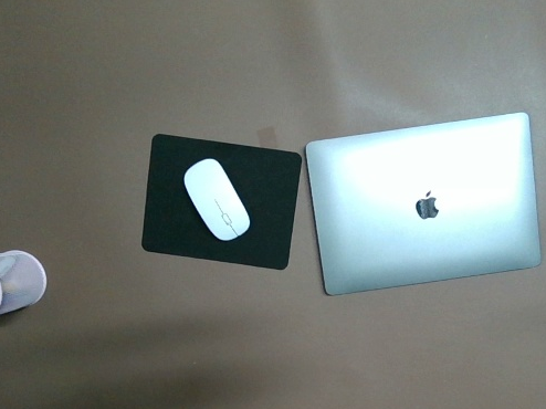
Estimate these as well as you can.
- Give your best guess for how wide the silver-grey laptop at (430, 202) is.
- 20.9 centimetres
- The length of the silver-grey laptop at (430, 202) is what?
- 30.2 centimetres
